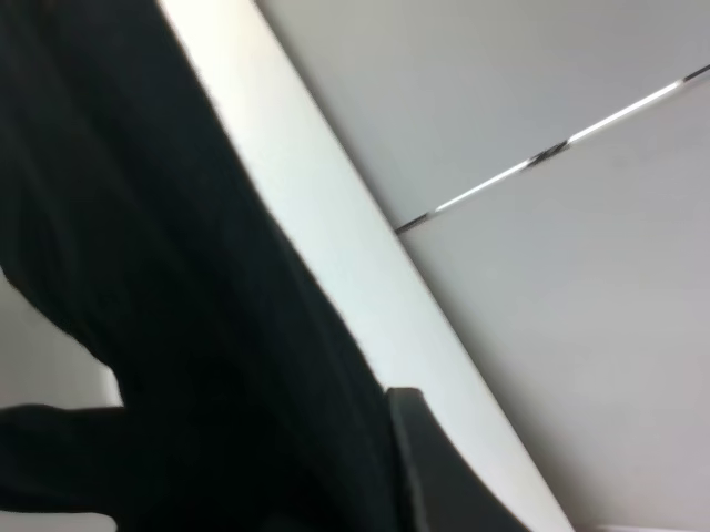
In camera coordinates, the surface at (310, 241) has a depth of 26.0 inches.
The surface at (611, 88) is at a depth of 21.0 inches.
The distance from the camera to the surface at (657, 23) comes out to 19.3 inches.
